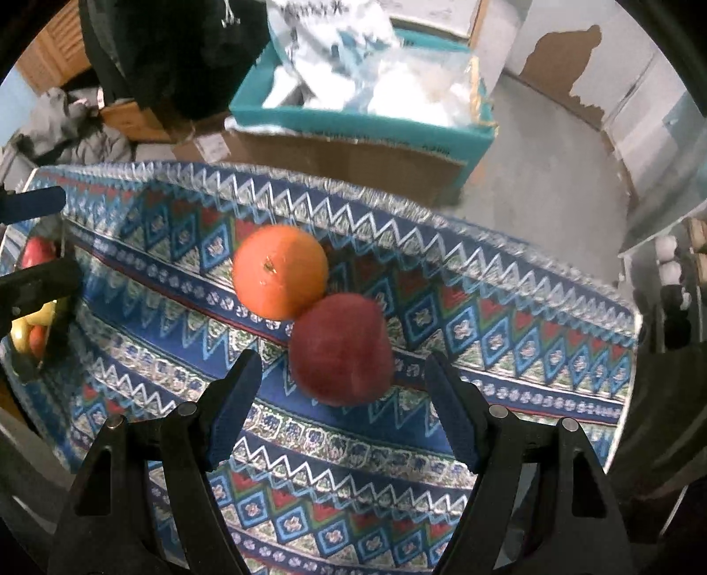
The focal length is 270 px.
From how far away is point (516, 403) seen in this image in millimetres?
188

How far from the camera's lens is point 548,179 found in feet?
2.23

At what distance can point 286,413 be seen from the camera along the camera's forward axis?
194 millimetres

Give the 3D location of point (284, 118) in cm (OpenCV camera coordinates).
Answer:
(-7.3, -21.2, 29.3)

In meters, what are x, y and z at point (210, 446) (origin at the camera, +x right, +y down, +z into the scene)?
(-0.038, 0.046, 0.062)

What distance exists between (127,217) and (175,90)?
1.197ft

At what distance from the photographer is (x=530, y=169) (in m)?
0.69

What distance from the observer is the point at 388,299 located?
0.683 feet

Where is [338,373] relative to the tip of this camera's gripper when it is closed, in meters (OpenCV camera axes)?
(-0.003, 0.009, 0.010)

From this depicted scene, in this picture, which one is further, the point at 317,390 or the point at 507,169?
the point at 507,169

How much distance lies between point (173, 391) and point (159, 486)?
0.10m

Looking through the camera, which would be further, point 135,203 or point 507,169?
point 507,169

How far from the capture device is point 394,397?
0.20 metres

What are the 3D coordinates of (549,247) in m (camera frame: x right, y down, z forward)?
(0.598, -0.113, 0.616)

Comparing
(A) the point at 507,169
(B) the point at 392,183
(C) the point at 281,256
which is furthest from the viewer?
(A) the point at 507,169

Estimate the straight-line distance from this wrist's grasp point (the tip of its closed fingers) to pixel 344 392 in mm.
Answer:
26

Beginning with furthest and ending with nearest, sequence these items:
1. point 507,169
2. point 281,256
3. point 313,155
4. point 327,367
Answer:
point 507,169 > point 313,155 > point 281,256 > point 327,367

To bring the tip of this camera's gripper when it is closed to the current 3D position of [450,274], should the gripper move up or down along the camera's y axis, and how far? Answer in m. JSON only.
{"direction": "up", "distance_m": 0.046}

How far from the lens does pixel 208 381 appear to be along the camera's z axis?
0.20m

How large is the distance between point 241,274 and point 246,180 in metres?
0.10

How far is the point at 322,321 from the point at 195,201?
0.17 m

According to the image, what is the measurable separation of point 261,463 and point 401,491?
11.8 centimetres

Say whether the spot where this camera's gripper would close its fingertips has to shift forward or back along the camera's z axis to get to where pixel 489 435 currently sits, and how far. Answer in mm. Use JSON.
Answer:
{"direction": "back", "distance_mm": 66}

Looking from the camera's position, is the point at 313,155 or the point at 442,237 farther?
the point at 313,155

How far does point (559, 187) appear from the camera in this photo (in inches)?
26.50

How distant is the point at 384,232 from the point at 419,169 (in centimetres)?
21.2

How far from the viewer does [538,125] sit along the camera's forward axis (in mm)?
754
